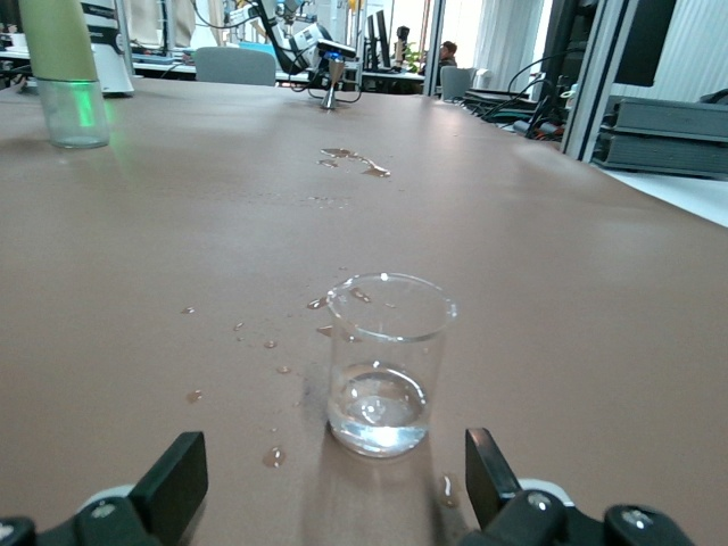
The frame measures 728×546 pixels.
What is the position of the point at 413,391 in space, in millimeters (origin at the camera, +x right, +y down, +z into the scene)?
(22, 53, 201)

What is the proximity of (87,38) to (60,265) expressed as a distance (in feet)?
1.402

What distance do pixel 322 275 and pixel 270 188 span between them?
22.0cm

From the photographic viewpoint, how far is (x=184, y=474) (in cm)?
13.1

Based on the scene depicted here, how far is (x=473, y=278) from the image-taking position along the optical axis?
1.110 ft

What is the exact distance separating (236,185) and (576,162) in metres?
0.577

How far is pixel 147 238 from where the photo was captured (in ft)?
1.166

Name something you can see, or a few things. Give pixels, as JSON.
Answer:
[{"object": "small clear glass beaker", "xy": [386, 363]}]

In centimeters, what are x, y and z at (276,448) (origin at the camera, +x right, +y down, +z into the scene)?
(-3.7, 7.3, 18.4)

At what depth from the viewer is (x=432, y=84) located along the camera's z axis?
177.3 centimetres

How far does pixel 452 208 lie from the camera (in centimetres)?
48.9

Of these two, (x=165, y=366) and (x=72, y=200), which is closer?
(x=165, y=366)

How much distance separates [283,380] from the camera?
0.723 ft

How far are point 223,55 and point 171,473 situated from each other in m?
2.781

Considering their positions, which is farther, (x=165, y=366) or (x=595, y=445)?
(x=165, y=366)

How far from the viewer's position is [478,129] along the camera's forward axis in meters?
1.074

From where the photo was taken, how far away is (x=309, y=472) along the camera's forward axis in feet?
0.573

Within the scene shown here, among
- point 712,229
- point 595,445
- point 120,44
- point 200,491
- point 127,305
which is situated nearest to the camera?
point 200,491
